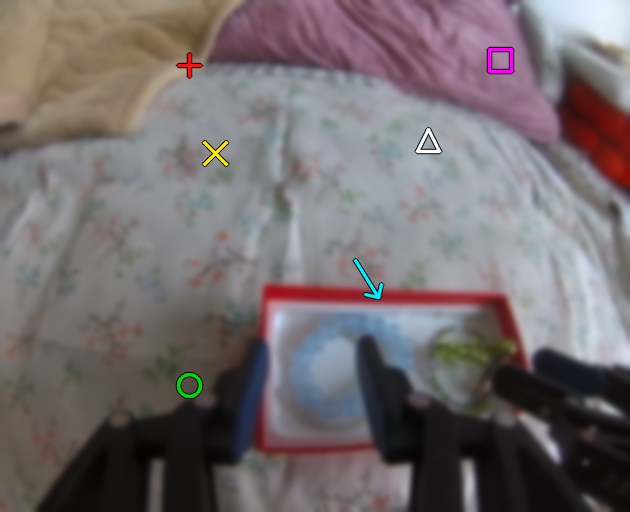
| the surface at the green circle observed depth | 17 cm |
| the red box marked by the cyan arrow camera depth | 18 cm |
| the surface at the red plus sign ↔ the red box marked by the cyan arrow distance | 47 cm |
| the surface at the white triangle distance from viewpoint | 33 cm |
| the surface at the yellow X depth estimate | 28 cm |
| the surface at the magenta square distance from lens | 41 cm |
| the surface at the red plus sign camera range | 36 cm |
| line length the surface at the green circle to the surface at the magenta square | 76 cm |
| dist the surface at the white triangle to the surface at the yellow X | 26 cm |
